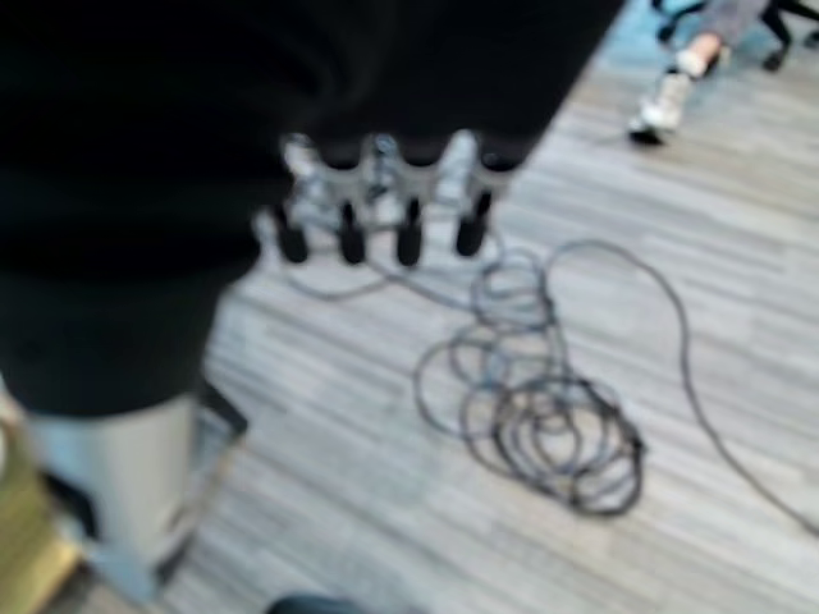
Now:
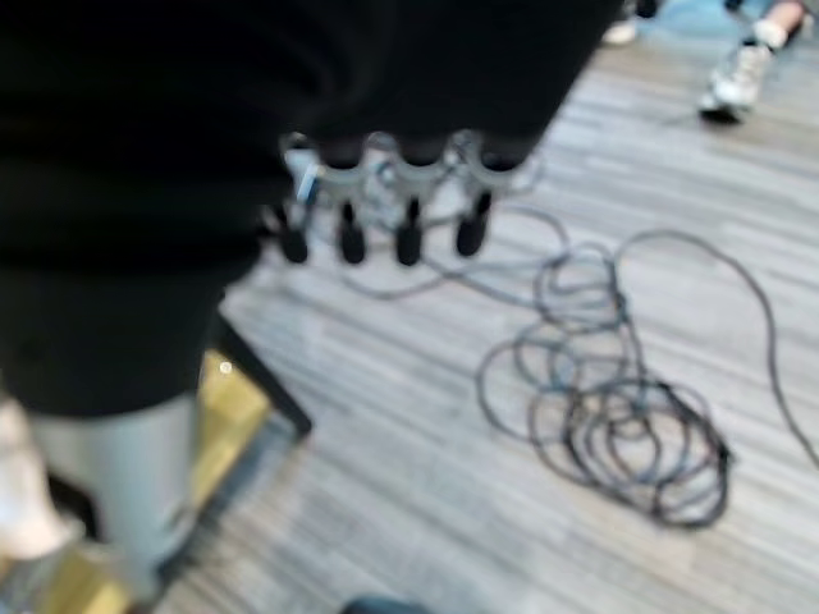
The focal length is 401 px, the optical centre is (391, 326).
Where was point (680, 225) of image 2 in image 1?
[606, 236]
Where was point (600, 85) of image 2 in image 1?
hidden
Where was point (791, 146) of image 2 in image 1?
[709, 166]
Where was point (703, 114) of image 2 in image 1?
[631, 135]
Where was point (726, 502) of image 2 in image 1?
[640, 491]
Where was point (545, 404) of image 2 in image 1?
[476, 401]
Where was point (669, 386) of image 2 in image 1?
[589, 383]
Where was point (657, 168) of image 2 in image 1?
[588, 183]
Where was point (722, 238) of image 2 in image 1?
[643, 248]
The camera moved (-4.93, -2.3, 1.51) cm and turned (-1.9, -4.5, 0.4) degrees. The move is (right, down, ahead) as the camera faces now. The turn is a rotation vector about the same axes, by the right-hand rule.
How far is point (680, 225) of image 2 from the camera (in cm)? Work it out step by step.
In image 1: (606, 236)
Lens distortion: small
Corrected for the turn = (606, 236) rotated by (1.9, 4.5, -0.4) degrees = (650, 216)
Shift in x = 650 - 680 = -30 px
Pixels from centre = 650 - 391 = 259 px
Depth = (focal length × move right - pixels from centre × move ahead) / shift = (401 × (-4.93) - 259 × 1.51) / (-30) = (-1976.93 - 391.09) / (-30) = -2368.02 / (-30) = 78.9 cm
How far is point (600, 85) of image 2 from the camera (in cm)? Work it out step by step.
In image 1: hidden, so can't triangulate
Depth by eye ≈ 107.1 cm
